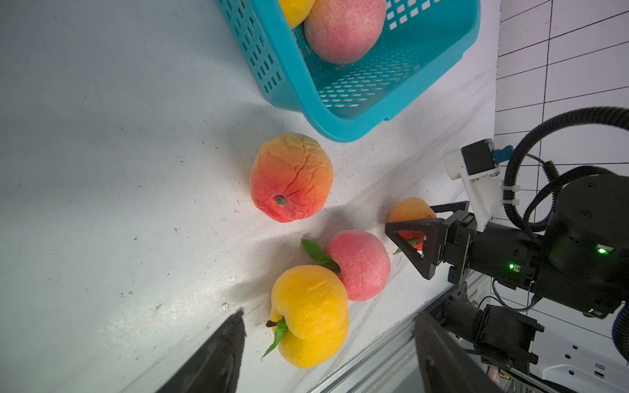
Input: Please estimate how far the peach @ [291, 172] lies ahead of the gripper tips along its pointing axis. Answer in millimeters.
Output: 89 millimeters
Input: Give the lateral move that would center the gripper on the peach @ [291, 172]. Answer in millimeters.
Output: Left: 22 millimeters
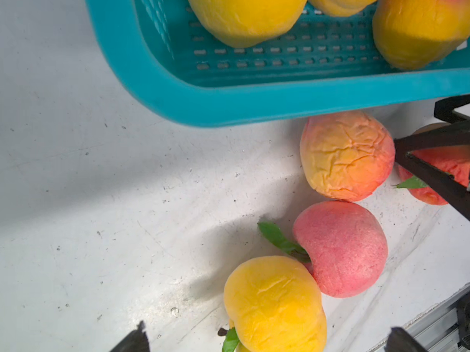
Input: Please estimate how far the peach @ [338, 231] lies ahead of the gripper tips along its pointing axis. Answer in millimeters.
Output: 86 millimeters
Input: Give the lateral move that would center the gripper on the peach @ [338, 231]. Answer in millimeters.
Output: Right: 55 millimeters
